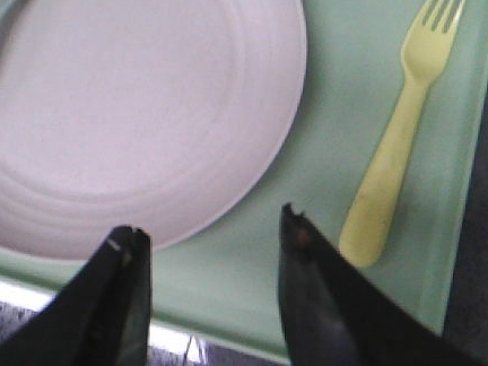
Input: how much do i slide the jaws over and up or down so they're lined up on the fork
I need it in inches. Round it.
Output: right: 5 and up: 0
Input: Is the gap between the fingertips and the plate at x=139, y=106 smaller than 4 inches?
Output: No.
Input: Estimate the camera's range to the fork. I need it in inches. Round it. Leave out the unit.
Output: 12
